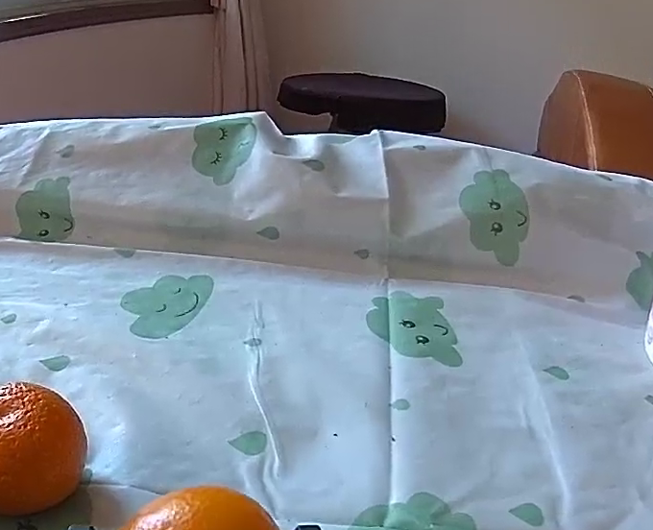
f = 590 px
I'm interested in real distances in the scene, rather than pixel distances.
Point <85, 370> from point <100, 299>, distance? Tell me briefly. ~2.5 inches
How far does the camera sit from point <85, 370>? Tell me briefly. Depth: 9.2 inches.
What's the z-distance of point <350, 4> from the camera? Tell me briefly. Approximately 89.8 inches.
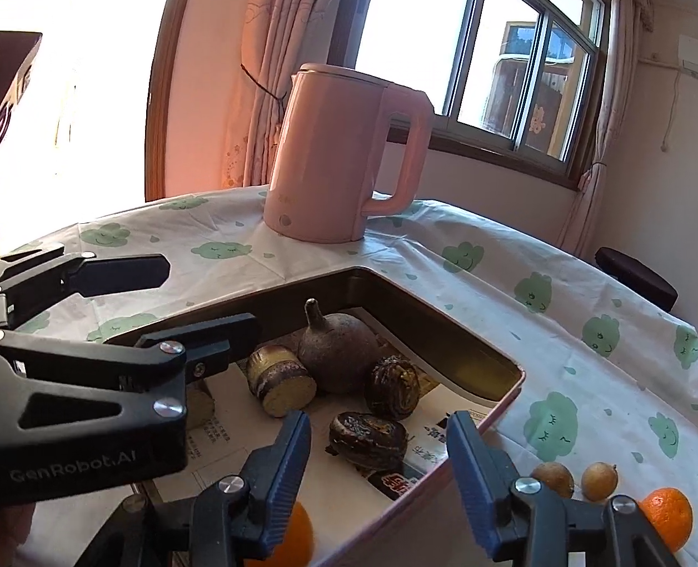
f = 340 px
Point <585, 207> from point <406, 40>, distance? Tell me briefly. ~60.2 inches
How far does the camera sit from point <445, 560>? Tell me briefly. Depth: 4.4 inches.
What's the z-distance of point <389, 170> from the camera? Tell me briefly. Approximately 48.9 inches.
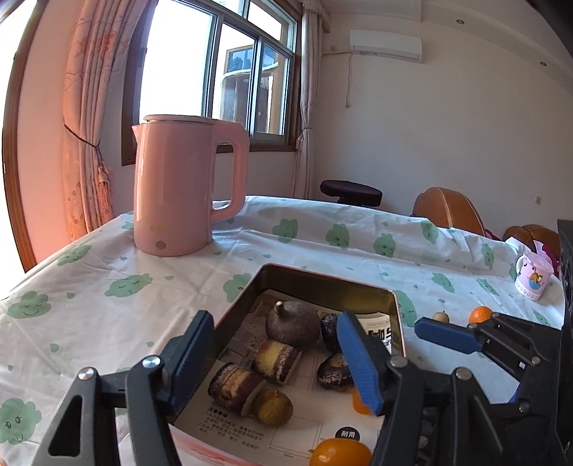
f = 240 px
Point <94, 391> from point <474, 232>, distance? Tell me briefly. ~60.2 inches
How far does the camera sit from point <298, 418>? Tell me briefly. Depth: 5.3 inches.
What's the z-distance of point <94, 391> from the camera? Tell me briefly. Approximately 1.7 inches.
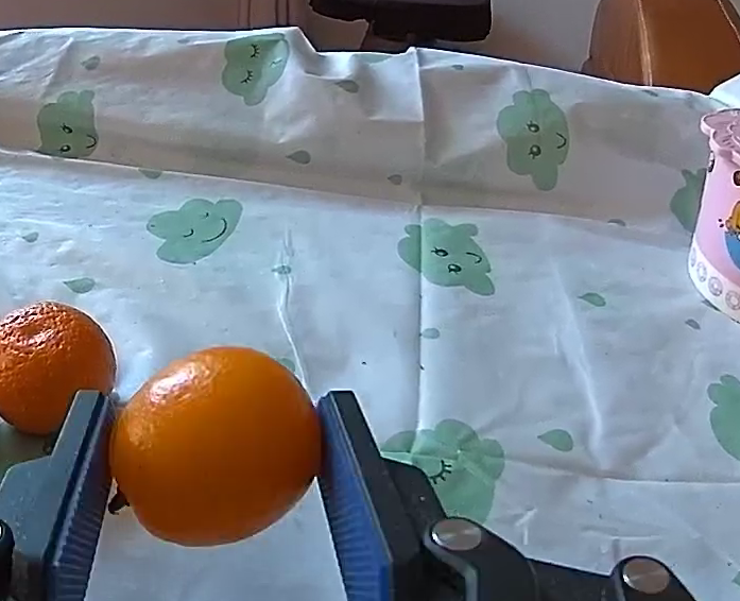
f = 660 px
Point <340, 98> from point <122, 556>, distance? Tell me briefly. ~10.9 inches
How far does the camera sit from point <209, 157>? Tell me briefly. Depth: 14.1 inches.
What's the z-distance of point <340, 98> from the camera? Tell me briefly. Approximately 14.2 inches.
